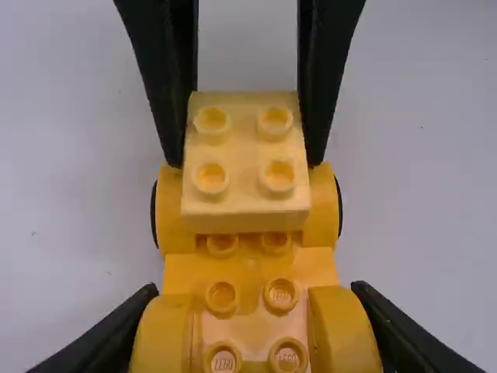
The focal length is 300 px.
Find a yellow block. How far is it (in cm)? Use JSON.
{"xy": [245, 176], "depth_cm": 7.8}
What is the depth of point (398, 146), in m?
0.149
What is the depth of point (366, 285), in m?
0.086
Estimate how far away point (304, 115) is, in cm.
8.3
